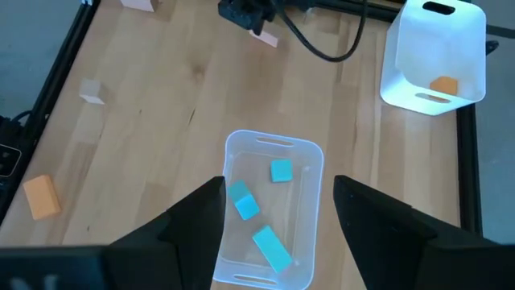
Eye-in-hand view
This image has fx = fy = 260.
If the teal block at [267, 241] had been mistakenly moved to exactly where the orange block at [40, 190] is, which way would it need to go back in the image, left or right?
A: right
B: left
A

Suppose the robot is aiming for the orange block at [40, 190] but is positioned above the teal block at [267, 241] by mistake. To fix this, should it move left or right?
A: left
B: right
A

